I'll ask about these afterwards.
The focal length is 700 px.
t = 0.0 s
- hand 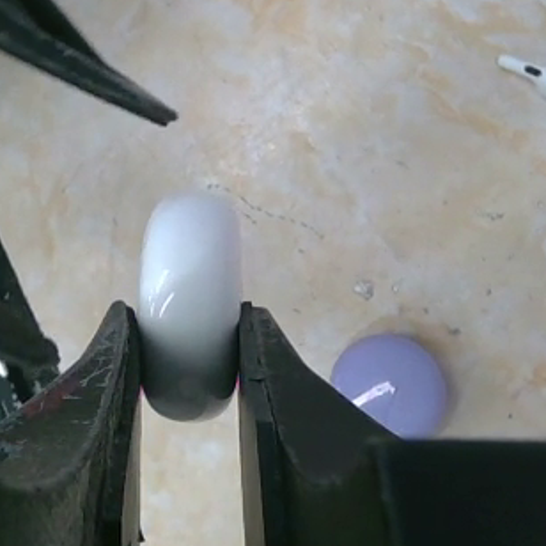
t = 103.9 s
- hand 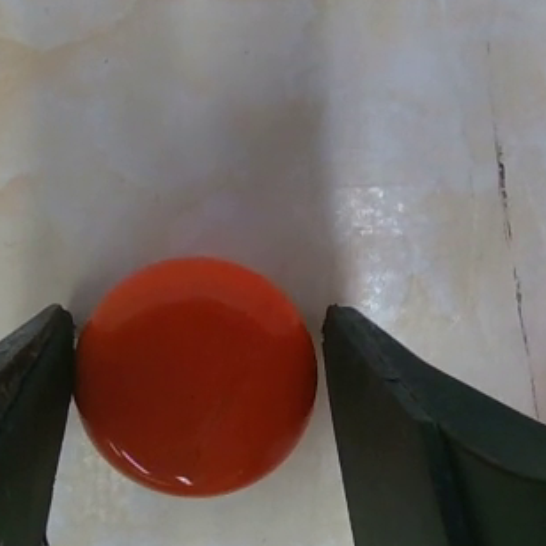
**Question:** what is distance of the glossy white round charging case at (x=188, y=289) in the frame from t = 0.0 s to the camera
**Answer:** 12.8 cm or so.

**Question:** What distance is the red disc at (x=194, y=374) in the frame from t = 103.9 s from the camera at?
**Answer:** 13.1 cm, roughly.

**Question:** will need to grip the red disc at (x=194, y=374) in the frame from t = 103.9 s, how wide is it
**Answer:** About 4.6 cm.

